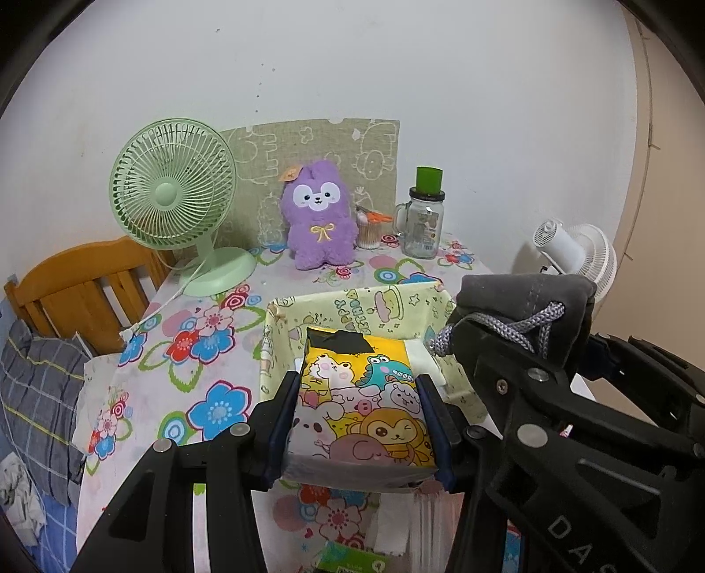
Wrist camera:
Is the breadth of the purple plush toy seen at (x=314, y=202) smaller than 56 millimetres?
No.
What's the depth to the green desk fan seen at (x=172, y=180)?
Approximately 284 millimetres.
